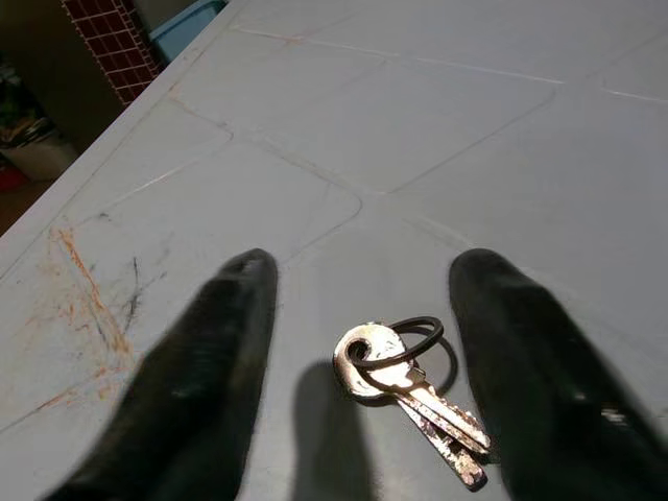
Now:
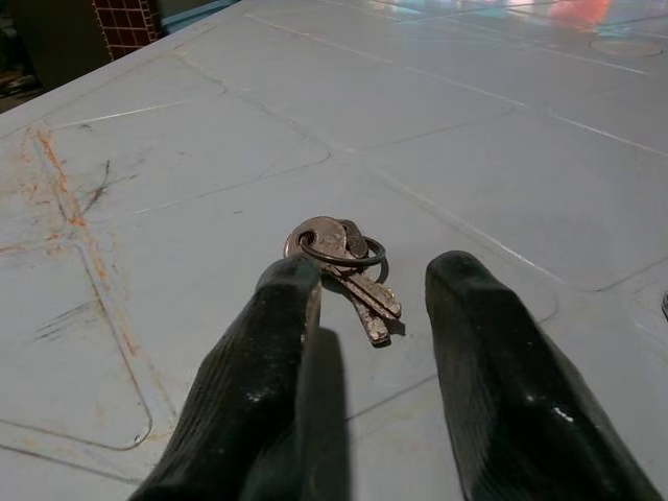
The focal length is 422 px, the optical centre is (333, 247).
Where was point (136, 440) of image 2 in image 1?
out of view
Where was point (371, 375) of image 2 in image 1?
out of view
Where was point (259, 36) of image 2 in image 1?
[251, 51]
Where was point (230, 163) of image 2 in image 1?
[257, 237]
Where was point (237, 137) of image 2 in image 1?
[257, 198]
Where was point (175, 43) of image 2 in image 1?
[169, 81]
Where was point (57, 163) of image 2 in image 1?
[86, 270]
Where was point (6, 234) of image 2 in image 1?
[56, 376]
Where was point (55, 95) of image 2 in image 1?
[68, 180]
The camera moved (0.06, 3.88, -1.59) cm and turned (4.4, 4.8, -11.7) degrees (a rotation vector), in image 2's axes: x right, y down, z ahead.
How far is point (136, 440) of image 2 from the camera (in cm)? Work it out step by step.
In image 1: out of view, so can't triangulate
Depth ≈ 9.1 cm
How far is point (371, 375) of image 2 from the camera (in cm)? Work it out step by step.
In image 1: out of view, so can't triangulate
Depth ≈ 10.2 cm
